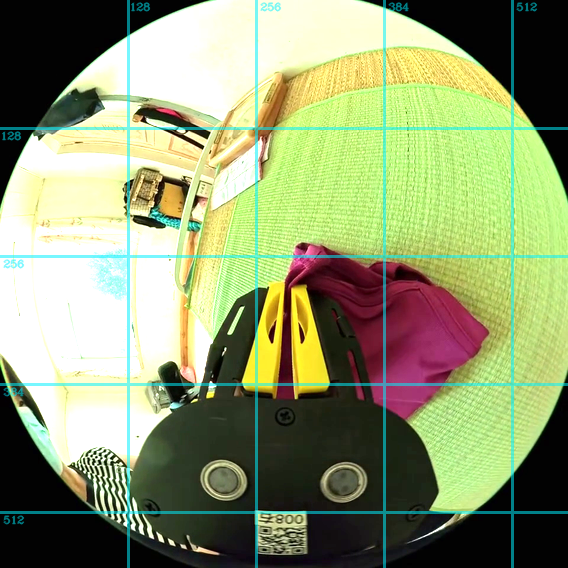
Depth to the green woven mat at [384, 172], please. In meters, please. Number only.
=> 0.182
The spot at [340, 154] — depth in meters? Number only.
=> 0.229
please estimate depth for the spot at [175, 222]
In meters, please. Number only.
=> 1.751
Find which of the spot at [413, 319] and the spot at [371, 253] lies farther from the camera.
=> spot at [371, 253]
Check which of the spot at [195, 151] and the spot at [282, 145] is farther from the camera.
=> spot at [195, 151]
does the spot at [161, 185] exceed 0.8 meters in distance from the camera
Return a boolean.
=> True
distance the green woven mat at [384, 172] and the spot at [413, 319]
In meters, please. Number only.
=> 0.204
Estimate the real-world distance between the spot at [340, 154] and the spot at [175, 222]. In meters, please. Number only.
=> 2.227
